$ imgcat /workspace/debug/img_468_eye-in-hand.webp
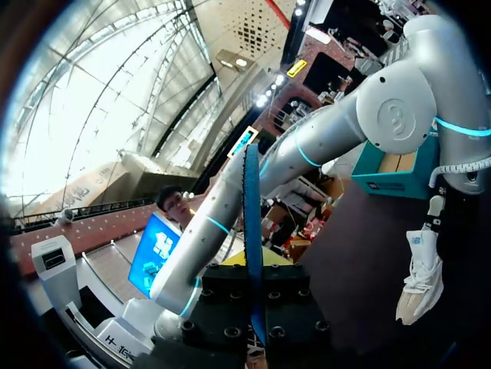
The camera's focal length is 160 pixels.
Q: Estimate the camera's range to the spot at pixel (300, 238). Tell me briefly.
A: Roughly 2.06 m.
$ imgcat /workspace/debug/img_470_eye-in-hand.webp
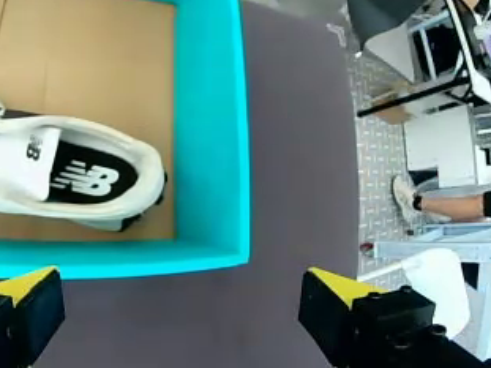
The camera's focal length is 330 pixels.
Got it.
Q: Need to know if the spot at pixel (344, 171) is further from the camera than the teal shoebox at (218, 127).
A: yes
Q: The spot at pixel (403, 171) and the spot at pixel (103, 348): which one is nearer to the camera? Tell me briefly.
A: The spot at pixel (103, 348) is closest.
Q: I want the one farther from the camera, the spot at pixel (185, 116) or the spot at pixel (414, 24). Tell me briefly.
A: The spot at pixel (414, 24) is further.
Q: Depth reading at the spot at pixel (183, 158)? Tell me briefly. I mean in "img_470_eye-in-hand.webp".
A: It's about 0.34 m away.
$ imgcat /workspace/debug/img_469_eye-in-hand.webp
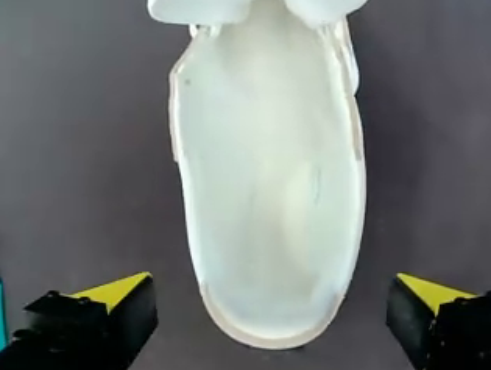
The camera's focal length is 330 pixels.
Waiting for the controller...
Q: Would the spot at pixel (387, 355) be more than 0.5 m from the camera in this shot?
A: no
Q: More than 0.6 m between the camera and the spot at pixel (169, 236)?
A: no
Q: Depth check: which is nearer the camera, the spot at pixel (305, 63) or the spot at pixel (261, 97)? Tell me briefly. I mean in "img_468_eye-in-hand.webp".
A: It looks like the spot at pixel (305, 63) is nearer.
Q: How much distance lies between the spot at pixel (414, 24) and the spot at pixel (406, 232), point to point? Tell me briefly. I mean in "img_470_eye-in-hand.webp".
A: Close to 1.68 m.
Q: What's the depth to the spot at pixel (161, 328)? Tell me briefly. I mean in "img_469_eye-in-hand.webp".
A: Roughly 0.23 m from the viewpoint.
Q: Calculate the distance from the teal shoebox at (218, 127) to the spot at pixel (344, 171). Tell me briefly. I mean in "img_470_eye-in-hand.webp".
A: I get 0.31 m.
